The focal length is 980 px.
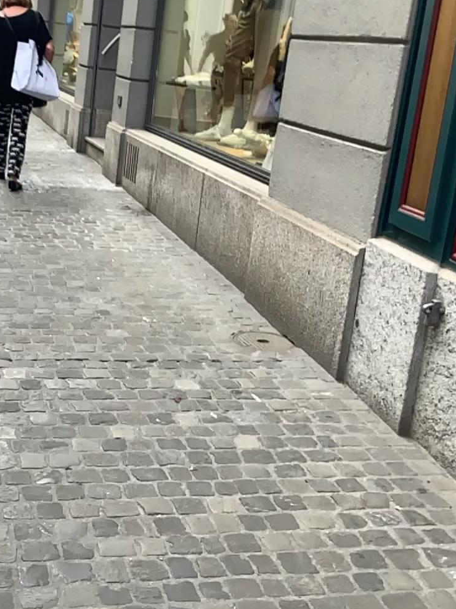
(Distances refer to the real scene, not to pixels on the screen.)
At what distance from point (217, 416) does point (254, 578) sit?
1.05 metres

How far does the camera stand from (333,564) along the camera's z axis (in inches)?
104

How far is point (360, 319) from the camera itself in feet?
12.9

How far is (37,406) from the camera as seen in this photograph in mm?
3438

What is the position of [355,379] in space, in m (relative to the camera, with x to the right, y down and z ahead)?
(0.50, 0.29, 3.94)

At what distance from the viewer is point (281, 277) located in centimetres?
473

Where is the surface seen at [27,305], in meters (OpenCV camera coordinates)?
(-0.93, 0.01, 4.53)

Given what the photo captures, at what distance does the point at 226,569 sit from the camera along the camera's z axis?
2.56 m

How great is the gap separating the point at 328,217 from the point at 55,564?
2.32 m

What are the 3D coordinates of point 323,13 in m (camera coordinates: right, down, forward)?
(0.43, -1.31, 4.42)

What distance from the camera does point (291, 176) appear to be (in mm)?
4720

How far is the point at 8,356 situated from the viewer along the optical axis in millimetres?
3873

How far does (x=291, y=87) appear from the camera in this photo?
4.73 metres

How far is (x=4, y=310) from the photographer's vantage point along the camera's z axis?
174 inches
